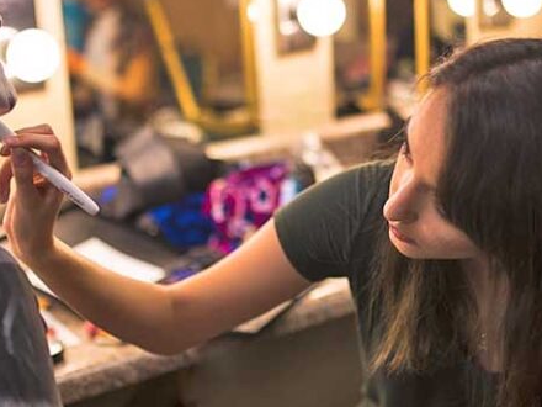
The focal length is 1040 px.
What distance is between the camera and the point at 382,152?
1.17m

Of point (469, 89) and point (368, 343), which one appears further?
point (368, 343)

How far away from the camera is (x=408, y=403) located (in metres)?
1.19

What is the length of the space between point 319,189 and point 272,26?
119 centimetres

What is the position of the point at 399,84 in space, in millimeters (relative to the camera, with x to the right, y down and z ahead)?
(294, -271, 2361)

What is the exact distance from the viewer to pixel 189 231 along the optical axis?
5.47 feet

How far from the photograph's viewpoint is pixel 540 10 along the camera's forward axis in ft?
7.75

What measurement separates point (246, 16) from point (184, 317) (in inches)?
51.3

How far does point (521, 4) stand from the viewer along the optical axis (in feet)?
7.74

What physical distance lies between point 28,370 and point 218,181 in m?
1.08

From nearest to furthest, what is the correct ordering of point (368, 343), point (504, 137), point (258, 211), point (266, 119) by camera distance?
point (504, 137)
point (368, 343)
point (258, 211)
point (266, 119)

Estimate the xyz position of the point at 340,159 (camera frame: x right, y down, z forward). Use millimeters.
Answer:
(142, -89, 2107)

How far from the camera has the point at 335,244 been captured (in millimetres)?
1174

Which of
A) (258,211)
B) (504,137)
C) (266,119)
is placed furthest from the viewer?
(266,119)

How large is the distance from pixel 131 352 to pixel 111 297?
0.77 feet

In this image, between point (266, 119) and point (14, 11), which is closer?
point (14, 11)

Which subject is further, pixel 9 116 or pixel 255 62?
pixel 255 62

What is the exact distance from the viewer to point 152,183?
5.55 ft

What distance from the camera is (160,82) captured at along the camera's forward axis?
9.25ft

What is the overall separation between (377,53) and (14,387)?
5.79 ft

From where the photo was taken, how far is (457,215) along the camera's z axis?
2.94ft

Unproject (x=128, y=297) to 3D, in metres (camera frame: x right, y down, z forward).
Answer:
(-0.15, 0.10, 1.11)

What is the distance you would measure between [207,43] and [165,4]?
203mm
